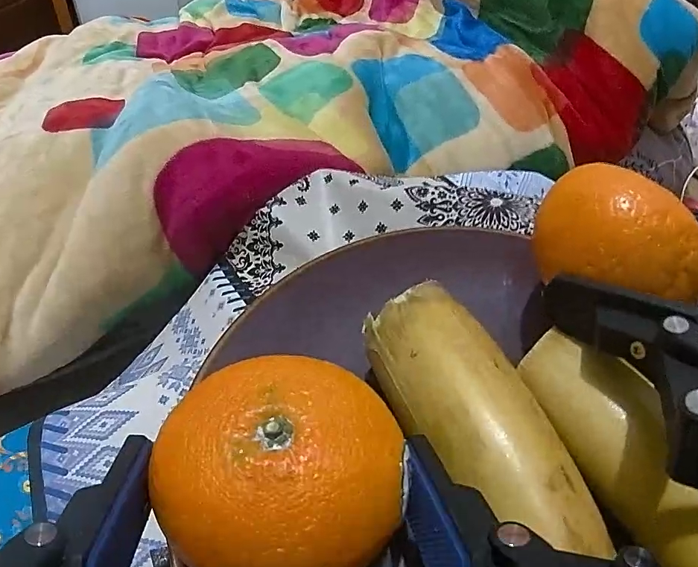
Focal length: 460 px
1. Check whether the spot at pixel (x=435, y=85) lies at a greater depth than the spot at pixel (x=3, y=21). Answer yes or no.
No
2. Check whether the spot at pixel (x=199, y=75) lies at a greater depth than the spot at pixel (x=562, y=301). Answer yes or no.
Yes
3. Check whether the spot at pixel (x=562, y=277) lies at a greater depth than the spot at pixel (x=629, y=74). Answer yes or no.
No
